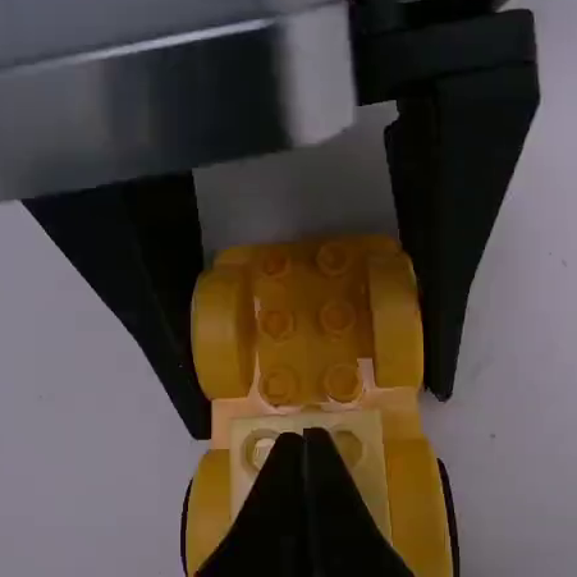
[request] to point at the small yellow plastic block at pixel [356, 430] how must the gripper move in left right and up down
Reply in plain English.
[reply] To aim the arm at the small yellow plastic block at pixel [356, 430], jog it 1.0 cm to the right and 0.1 cm up.
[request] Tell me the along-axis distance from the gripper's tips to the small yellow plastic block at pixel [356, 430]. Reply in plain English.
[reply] The remaining forward travel before the fingers are even with the small yellow plastic block at pixel [356, 430] is 0.7 cm.
